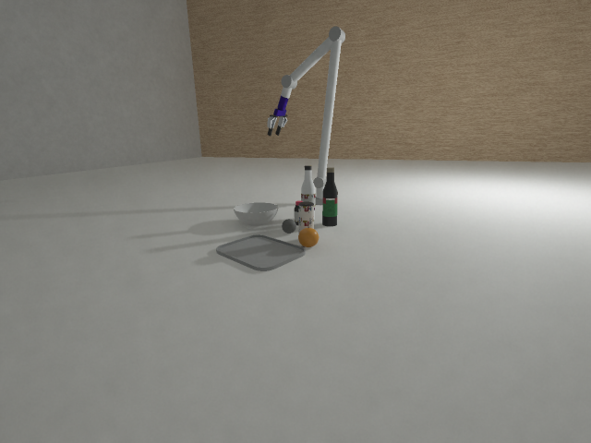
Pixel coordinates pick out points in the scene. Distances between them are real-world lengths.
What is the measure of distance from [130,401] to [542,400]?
578mm

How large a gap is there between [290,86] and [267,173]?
1427mm

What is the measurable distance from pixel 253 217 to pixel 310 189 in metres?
0.270

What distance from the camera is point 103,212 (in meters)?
1.502

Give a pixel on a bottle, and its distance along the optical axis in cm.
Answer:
(330, 200), 119.1 cm

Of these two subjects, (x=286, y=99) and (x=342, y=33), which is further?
(x=286, y=99)

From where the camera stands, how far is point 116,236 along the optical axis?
1139 mm

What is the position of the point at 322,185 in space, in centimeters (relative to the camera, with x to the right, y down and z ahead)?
(14.0, -18.7, 155.3)

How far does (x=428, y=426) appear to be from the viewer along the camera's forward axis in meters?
0.387

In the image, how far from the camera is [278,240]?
3.421 ft

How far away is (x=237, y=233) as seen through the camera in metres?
1.160

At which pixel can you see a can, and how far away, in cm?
(306, 215), 101.6 cm

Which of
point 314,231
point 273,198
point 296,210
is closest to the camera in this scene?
point 314,231

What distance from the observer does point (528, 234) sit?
1.088 metres

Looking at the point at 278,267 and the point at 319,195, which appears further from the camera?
the point at 319,195

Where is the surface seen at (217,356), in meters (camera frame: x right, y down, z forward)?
(-0.133, 0.230, 0.515)

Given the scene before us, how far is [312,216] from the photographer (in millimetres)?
1026

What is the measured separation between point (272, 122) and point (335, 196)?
63.1cm

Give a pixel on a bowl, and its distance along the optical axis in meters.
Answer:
(256,217), 1.189 meters

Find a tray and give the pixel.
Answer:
[260, 252]

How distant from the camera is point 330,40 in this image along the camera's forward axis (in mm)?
1363
